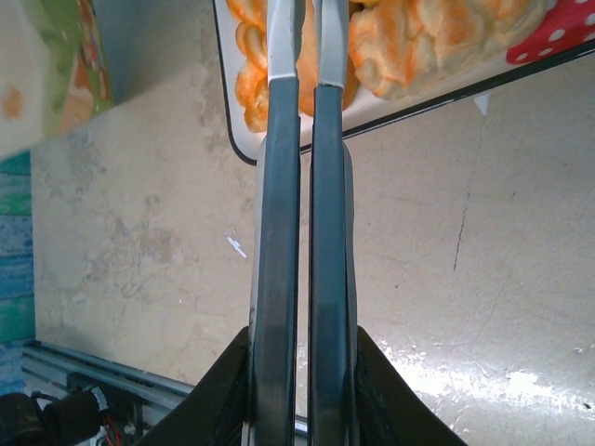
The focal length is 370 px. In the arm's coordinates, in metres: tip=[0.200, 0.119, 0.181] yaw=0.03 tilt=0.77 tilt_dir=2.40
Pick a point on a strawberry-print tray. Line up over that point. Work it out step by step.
Strawberry-print tray: pixel (564, 37)
Spot straight below the gripper: (459, 274)
Error right in the image ≈ 0.060 m
Error up in the image ≈ 0.136 m
Image right, in the arm's axes = (cos(yaw), sin(yaw)) = (cos(0.03), sin(0.03)) = (1.000, 0.030)
Image up, in the arm's axes = (-sin(yaw), cos(yaw)) = (-0.030, 1.000)
Move = error right × image right + error up × image up = 0.060 × (1.000, 0.030) + 0.136 × (-0.030, 1.000) = (0.056, 0.138) m
New position = tip + move = (0.200, 0.119) + (0.056, 0.138) = (0.256, 0.257) m
Length of the move = √(0.056² + 0.138²) = 0.149 m
Lined up to begin with (within 0.02 m)? 0.149 ≥ 0.02, so no
